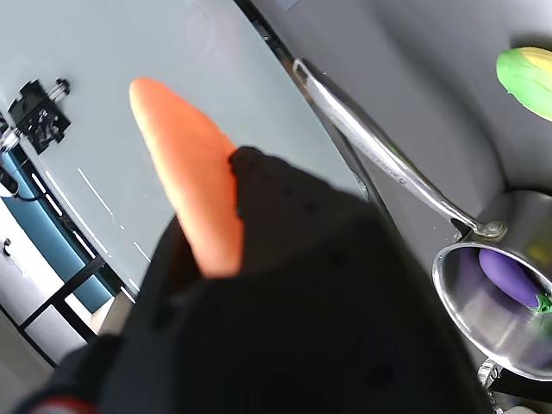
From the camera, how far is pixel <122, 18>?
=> From the lens, pixel <122, 18> is about 41.6 cm away.
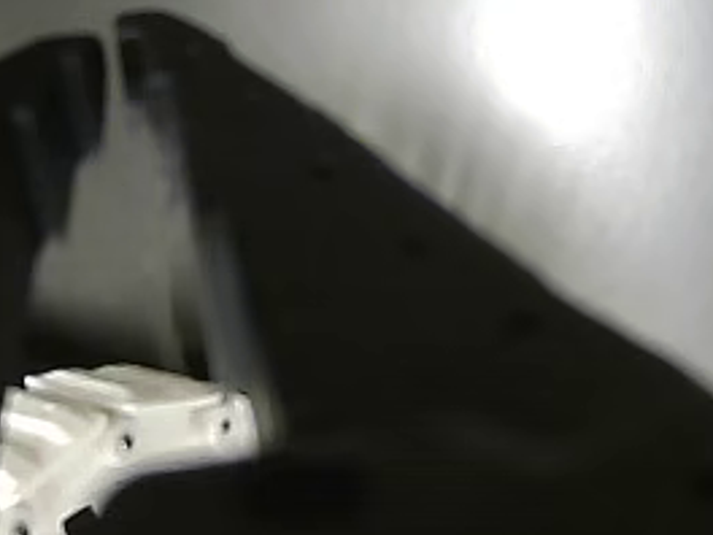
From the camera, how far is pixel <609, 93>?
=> From the lens, pixel <609, 93> is about 14.6 cm away.
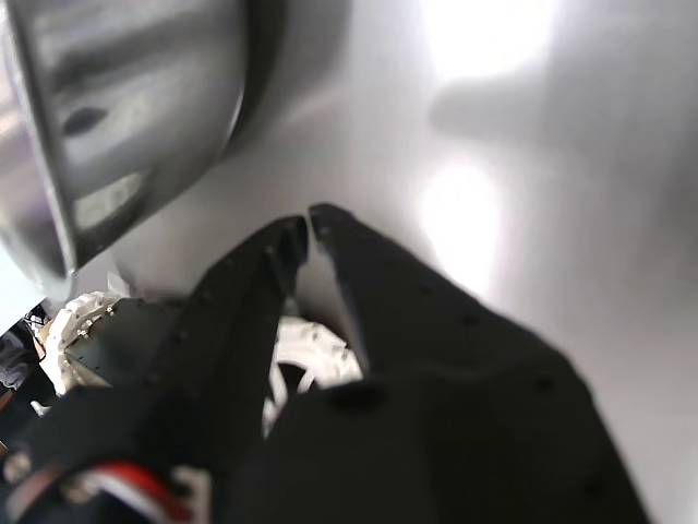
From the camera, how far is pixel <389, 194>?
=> From the lens, pixel <389, 194> is about 17.7 cm away.
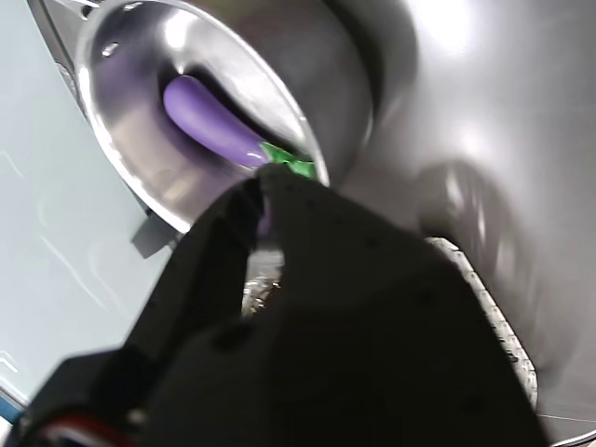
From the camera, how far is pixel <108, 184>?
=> From the lens, pixel <108, 184> is about 51.8 cm away.
